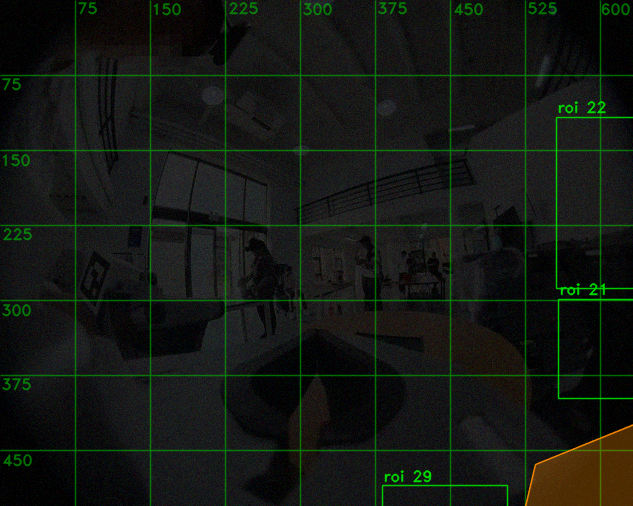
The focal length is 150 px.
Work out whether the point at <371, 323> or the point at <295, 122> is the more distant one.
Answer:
The point at <295, 122> lies farther out.
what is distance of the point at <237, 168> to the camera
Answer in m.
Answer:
Somewhere near 4.02 metres.
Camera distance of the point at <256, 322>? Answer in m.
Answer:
That's 2.83 metres.
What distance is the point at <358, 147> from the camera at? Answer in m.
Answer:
That's 4.51 metres.
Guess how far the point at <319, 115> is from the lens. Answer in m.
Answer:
3.71 metres or so.
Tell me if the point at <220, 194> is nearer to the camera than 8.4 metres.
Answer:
Yes
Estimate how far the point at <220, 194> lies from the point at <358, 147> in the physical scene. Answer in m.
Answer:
roughly 4.77 metres
